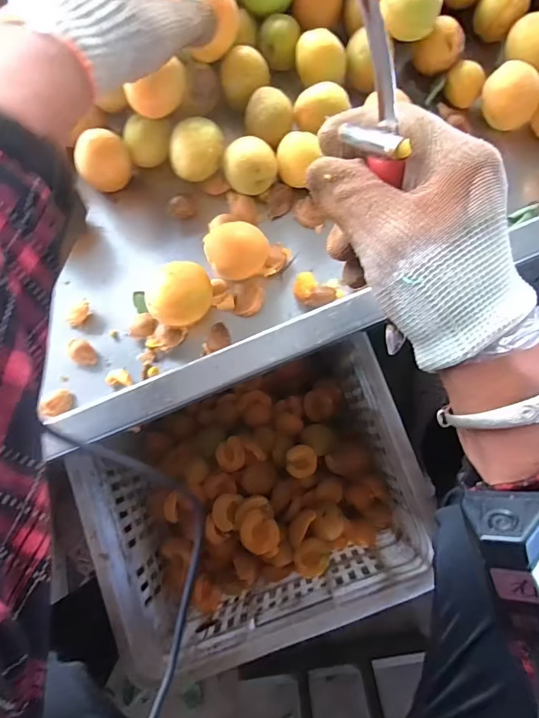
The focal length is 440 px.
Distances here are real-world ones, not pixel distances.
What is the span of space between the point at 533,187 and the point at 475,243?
0.314 metres

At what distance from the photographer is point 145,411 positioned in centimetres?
31.0

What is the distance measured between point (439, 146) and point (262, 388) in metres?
0.527

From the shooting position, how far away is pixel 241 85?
0.373 meters

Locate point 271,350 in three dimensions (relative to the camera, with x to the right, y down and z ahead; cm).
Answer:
(0.2, -0.6, 32.2)

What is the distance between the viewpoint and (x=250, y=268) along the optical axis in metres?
0.356

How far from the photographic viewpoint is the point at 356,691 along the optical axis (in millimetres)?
718

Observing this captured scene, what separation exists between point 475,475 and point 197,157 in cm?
30.9

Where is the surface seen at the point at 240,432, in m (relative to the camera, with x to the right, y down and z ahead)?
(-0.043, 0.109, 0.639)

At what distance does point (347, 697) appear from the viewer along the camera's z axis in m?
0.719

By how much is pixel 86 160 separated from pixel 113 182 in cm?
2.5

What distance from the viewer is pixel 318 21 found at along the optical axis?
1.284 ft

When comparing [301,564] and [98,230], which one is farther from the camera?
[301,564]

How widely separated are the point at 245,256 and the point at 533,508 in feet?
0.851

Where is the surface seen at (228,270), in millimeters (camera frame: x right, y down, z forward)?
(-33, -70, 350)

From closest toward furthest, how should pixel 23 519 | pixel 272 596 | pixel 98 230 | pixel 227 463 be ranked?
1. pixel 23 519
2. pixel 98 230
3. pixel 272 596
4. pixel 227 463

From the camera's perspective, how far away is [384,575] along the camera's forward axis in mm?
484

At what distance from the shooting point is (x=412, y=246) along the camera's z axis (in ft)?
0.577

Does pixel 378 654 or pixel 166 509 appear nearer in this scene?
pixel 166 509

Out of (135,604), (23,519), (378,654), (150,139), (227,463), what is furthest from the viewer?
(378,654)

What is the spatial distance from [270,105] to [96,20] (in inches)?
6.48

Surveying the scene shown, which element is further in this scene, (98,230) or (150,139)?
(98,230)

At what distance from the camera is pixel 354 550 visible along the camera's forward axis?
1.955 feet
